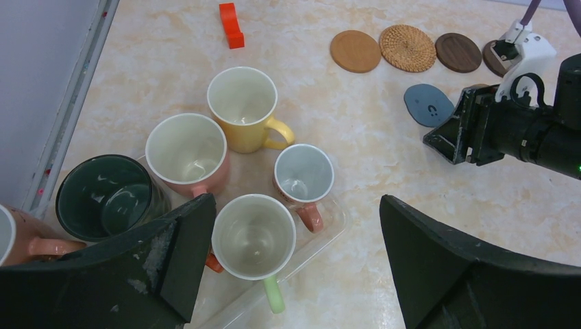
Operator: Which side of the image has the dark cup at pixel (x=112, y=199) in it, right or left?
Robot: Left
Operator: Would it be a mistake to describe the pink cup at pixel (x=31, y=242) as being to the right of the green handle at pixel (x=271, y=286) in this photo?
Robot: Yes
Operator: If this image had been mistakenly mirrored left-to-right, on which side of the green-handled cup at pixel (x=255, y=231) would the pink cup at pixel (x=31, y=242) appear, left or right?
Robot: Right
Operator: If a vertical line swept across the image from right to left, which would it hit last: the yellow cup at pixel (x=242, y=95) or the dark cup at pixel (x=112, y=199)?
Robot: The dark cup
